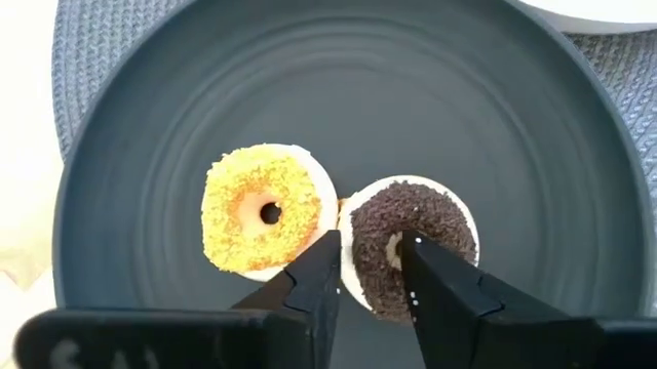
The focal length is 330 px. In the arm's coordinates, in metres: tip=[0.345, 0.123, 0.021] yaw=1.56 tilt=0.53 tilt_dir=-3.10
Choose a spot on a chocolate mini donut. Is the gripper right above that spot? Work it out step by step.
Chocolate mini donut: pixel (411, 209)
Spot straight below the gripper: (362, 246)
Gap right in the image ≈ 0.015 m
Gap up in the image ≈ 0.011 m
Image right, in the arm's axes = (cos(yaw), sin(yaw)) = (cos(1.56), sin(1.56)) = (0.011, 1.000)
Image up, in the arm's axes = (-sin(yaw), cos(yaw)) = (-1.000, 0.011)
Move = gap right × image right + gap up × image up = 0.015 × (0.011, 1.000) + 0.011 × (-1.000, 0.011) = (-0.011, 0.015) m
Goal = tip + move = (0.345, 0.123) + (-0.011, 0.015) = (0.334, 0.138) m
Distance to move = √((-0.011)² + 0.015²) = 0.019 m
Lined up (within 0.02 m)? 0.019 < 0.02, so yes
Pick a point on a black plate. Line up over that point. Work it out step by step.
Black plate: pixel (124, 154)
Spot straight below the gripper: (362, 246)
Gap right in the image ≈ -0.083 m
Gap up in the image ≈ 0.032 m
Image right, in the arm's axes = (cos(yaw), sin(yaw)) = (cos(1.56), sin(1.56)) = (0.011, 1.000)
Image up, in the arm's axes = (-sin(yaw), cos(yaw)) = (-1.000, 0.011)
Move = gap right × image right + gap up × image up = -0.083 × (0.011, 1.000) + 0.032 × (-1.000, 0.011) = (-0.033, -0.083) m
Goal = tip + move = (0.345, 0.123) + (-0.033, -0.083) = (0.312, 0.040) m
Distance to move = √((-0.033)² + (-0.083)²) = 0.089 m
Already lined up (within 0.02 m)? 0.089 ≥ 0.02, so no
